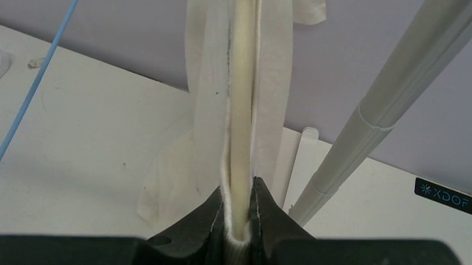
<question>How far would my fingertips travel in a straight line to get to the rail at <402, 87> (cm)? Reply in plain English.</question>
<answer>The rail at <402, 87> sits 8 cm from the gripper's fingertips.</answer>
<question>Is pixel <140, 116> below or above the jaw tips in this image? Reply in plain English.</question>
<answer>In the image, pixel <140, 116> is above the jaw tips.</answer>
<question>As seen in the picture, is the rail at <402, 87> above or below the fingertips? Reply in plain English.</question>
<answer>The rail at <402, 87> appears above the fingertips in the picture.</answer>
